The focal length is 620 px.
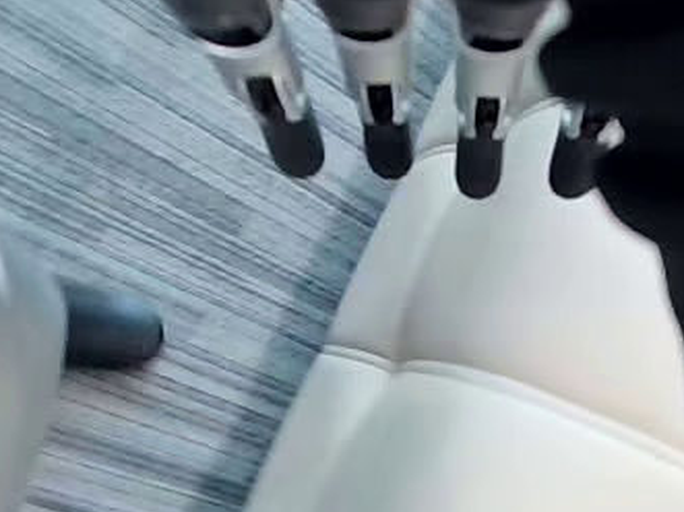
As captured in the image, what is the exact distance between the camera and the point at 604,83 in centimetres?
5.3

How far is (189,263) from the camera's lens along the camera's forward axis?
611 mm

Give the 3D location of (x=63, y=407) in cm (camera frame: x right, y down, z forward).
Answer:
(-22.5, 12.8, 57.3)

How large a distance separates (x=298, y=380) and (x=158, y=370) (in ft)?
0.408

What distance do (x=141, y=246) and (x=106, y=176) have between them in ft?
0.213

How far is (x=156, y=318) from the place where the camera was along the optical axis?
22.98 inches

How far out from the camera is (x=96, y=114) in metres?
0.598

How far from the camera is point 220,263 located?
24.40 inches

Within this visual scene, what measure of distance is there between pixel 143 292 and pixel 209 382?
0.326 feet

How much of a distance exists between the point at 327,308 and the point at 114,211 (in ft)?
0.672

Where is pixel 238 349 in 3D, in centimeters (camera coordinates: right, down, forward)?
(-9.4, 9.0, 61.8)

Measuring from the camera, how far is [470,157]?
181 millimetres

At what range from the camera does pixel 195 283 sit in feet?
2.007

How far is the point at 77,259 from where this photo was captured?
58.5 cm

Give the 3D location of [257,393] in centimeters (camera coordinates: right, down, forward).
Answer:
(-7.8, 13.2, 61.9)

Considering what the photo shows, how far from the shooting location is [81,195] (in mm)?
590

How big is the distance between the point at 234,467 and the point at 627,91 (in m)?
0.607
